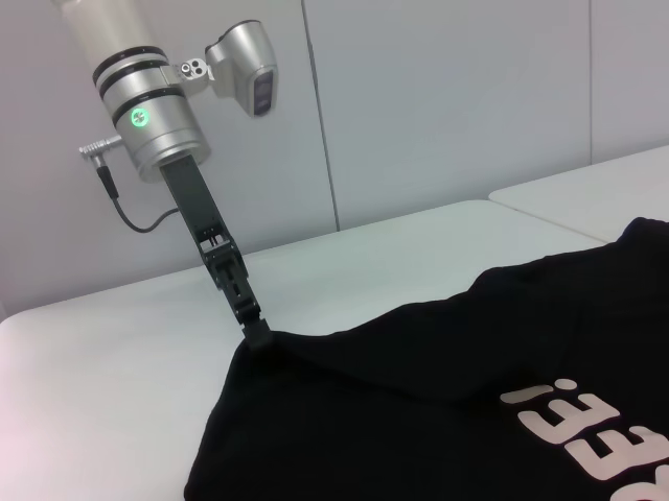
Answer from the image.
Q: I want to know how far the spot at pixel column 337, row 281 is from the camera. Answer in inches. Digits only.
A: 25.8
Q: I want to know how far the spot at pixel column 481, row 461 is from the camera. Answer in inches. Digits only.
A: 14.2
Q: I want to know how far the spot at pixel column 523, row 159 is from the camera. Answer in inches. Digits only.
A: 35.3
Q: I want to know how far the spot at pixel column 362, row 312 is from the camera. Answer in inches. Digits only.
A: 22.7
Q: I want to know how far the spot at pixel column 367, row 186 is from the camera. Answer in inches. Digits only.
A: 32.9
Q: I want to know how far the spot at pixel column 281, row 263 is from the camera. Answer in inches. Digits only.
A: 28.9
